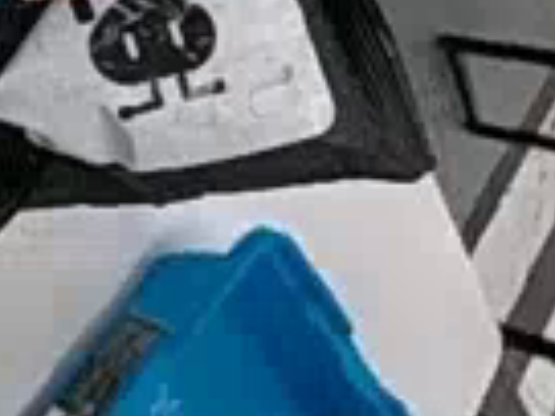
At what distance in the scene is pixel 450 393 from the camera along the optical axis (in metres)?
0.803

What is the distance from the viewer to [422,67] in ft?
6.923

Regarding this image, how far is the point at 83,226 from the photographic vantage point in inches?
17.70

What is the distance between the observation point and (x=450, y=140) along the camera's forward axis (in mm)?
2295

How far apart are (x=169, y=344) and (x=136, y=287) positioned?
3.02 inches

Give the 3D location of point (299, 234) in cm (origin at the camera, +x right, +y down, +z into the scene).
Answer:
(1.6, 1.6, 58.5)

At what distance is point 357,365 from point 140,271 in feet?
0.491

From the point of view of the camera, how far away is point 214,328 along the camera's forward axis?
54.2 centimetres

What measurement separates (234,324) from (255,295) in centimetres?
4.9

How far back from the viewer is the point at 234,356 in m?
0.561

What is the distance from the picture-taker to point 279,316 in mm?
513

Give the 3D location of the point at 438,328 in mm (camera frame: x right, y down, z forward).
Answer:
(138, 101, 761)

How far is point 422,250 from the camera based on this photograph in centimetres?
71.6

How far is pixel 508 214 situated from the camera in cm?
265.1

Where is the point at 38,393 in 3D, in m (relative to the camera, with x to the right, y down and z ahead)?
(-0.116, 0.090, 0.455)
